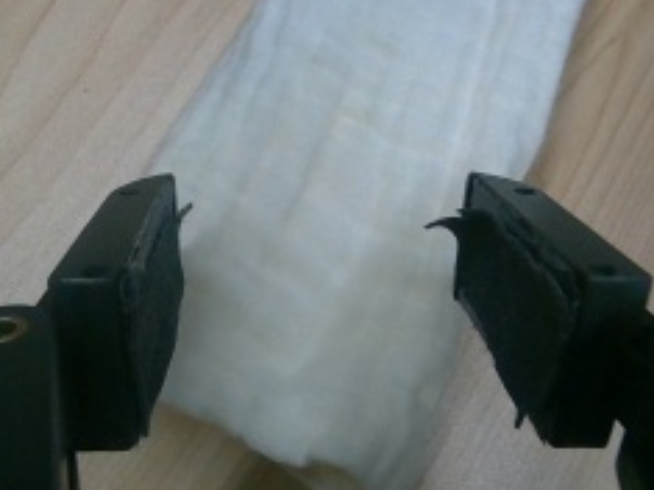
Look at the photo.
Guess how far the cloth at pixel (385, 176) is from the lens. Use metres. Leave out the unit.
0.141
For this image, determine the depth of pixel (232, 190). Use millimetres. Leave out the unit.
135
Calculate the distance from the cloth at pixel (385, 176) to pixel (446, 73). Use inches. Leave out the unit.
1.3
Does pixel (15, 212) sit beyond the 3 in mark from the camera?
Yes
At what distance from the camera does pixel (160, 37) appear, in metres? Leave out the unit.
0.148
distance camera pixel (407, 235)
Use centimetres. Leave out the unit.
13.7
